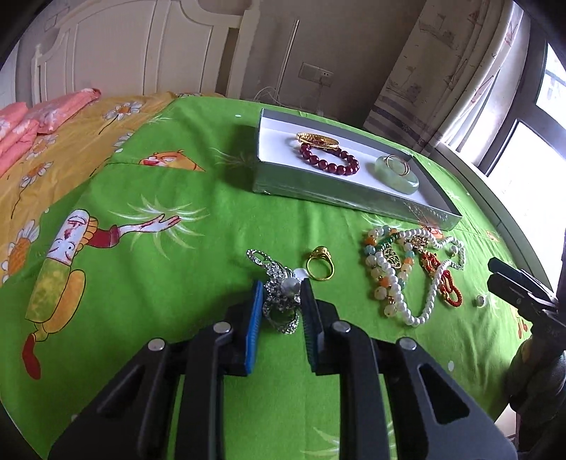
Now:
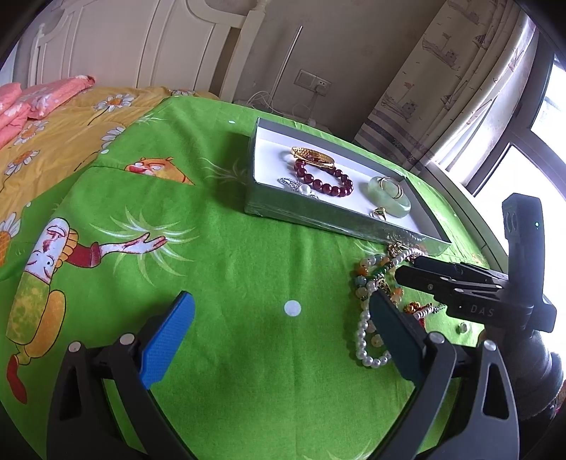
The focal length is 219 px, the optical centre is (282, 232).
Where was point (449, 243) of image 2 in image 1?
[460, 216]
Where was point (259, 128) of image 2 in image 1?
[263, 118]
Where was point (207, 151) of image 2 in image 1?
[215, 142]
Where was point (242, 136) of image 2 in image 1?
[249, 127]
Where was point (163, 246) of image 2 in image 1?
[177, 224]
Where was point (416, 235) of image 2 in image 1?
[424, 208]
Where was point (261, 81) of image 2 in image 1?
[265, 77]
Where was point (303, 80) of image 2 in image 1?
[306, 72]
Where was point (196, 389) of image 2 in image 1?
hidden
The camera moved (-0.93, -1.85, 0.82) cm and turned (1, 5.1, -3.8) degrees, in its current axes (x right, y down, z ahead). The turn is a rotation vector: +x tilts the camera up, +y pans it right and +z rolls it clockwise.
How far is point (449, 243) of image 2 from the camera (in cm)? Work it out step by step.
Match in image 1: (460, 216)
Lens distortion: too large to triangulate
Depth: about 24.4 cm
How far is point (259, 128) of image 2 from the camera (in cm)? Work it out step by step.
Match in image 1: (263, 118)
Lens distortion: too large to triangulate
Depth: about 28.3 cm
